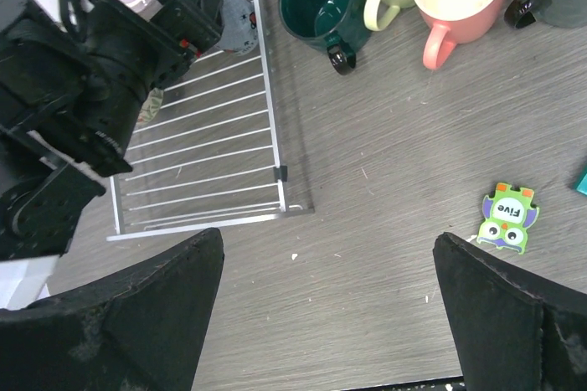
Prompt: If the box drawn around the dark grey mug located at (567, 7) is expanded until it covers the dark teal mug located at (320, 12) too, which vertical edge of the box stays where it was, the left or right one?
Response: right

Prompt: In standard pixel coordinates, does the dark teal mug located at (320, 12) have a smaller x-coordinate than the dark grey mug located at (567, 7)?
Response: yes

